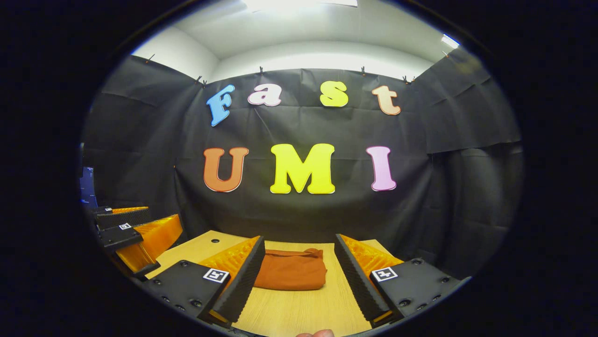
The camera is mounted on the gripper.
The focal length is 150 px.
Query: Which of these is closer to the viewer: the folded garment seen at (291,275) or the point at (360,120)?
Result: the folded garment seen at (291,275)
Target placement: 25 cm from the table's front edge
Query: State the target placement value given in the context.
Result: 25 cm
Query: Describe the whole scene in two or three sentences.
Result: A fisheye view shows a light wooden table with a folded rust-orange cloth item lying between two black and orange gripper jaws. Black fabric hangs behind the table, with colourful letters on it spelling "Fast UMI". Another similar gripper is visible at the left, and a fingertip or two shows at the bottom edge.
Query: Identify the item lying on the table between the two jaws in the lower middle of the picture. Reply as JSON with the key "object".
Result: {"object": "folded rust-orange cloth item"}
